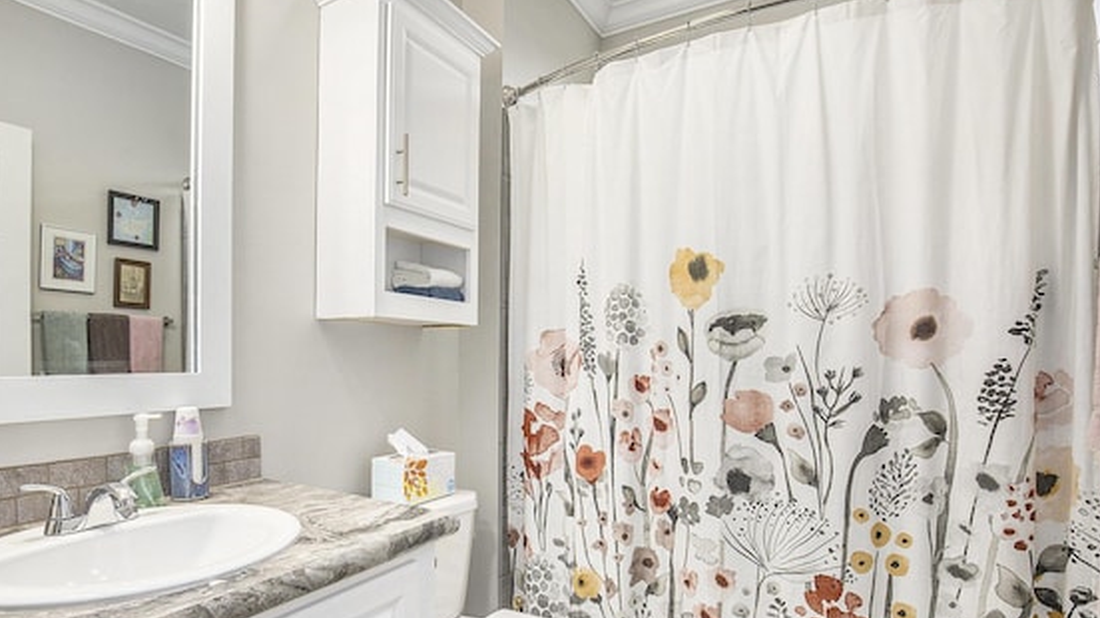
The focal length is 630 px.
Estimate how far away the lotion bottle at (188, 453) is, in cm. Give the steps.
Edges: (184, 406), (190, 500)
Physical span ≈ 18.8 cm
Span in the image = sqrt((190 - 184)^2 + (500 - 406)^2) = 94 px
Depth = focal length * physical span / span in the image = 630 * 18.8 / 94 = 126.0 cm
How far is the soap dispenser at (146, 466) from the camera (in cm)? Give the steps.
Edges: (139, 413), (144, 508)
Physical span ≈ 18.2 cm
Span in the image = sqrt((144 - 139)^2 + (508 - 413)^2) = 95 px
Depth = focal length * physical span / span in the image = 630 * 18.2 / 95 = 120.7 cm
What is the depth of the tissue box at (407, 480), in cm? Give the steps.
Edges: (370, 481), (455, 475)
Physical span ≈ 23.2 cm
Span in the image = sqrt((455 - 370)^2 + (481 - 475)^2) = 85 px
Depth = focal length * physical span / span in the image = 630 * 23.2 / 85 = 172.0 cm
